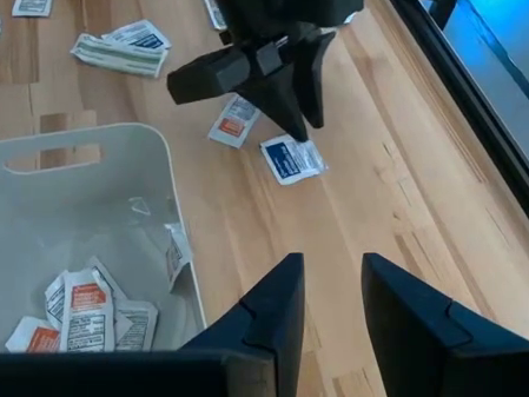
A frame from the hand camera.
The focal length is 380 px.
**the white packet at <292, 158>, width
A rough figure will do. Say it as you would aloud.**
Two inches

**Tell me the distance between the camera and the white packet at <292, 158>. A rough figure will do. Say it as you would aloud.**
Fourteen inches

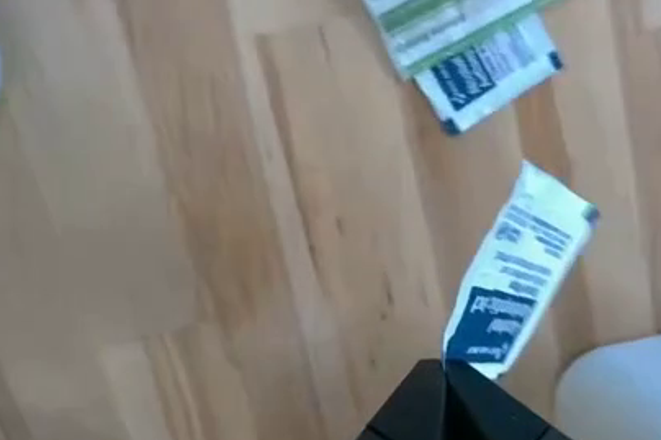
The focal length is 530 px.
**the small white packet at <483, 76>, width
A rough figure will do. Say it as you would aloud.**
One inch

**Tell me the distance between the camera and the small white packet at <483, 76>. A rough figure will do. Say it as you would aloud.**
Eight inches

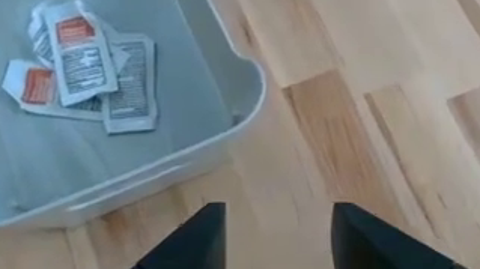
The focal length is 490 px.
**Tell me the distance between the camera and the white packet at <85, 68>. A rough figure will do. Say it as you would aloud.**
Eleven inches

